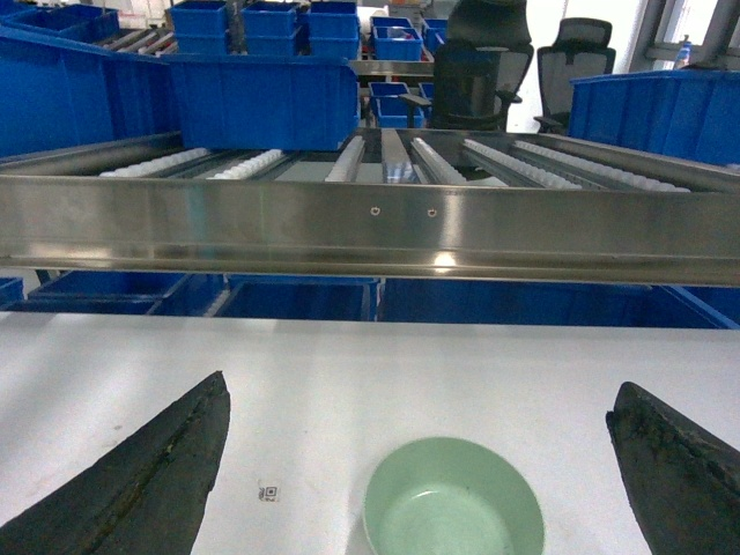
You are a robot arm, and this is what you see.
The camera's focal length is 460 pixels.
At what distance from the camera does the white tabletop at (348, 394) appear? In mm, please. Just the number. 458
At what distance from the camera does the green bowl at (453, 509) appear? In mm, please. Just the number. 354
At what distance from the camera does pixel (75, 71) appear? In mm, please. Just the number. 738
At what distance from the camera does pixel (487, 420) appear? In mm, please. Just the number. 436
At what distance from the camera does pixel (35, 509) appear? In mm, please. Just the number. 63
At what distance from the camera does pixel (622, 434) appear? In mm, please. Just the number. 95
